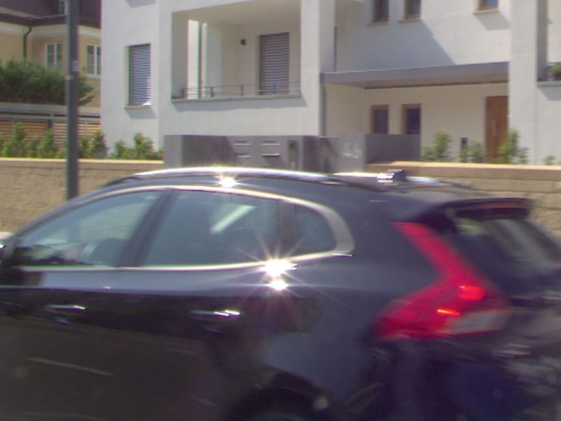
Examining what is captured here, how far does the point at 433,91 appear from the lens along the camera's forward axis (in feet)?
47.2

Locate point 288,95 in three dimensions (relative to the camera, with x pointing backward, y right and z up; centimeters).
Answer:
(-1813, 23, 279)

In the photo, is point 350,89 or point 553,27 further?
point 350,89

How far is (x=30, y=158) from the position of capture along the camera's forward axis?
1338 cm

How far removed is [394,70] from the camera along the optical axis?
13177mm

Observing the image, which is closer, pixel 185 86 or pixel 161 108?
pixel 185 86

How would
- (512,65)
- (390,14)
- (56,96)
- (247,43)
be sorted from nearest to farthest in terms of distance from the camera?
(512,65)
(390,14)
(247,43)
(56,96)

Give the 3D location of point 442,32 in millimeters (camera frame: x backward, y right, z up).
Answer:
(-14075, 3292, 3497)

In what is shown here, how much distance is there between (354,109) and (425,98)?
1.64 m

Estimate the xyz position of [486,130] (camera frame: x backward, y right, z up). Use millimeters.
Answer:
(-13649, 4078, 1512)

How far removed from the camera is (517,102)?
11516 mm

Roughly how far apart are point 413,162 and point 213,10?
1017 cm

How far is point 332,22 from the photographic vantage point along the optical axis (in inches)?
576

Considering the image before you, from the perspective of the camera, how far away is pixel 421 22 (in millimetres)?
14443

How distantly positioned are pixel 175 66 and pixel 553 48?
9164mm

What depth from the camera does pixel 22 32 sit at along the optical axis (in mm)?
34876

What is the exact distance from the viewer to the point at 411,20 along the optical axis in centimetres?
1459

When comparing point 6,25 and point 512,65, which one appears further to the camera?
point 6,25

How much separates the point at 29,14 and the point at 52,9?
7.63 feet

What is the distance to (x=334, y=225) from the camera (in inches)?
109

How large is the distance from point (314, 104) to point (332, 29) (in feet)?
5.18

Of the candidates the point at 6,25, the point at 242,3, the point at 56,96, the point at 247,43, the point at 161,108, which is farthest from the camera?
the point at 6,25

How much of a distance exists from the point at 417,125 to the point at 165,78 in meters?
6.19
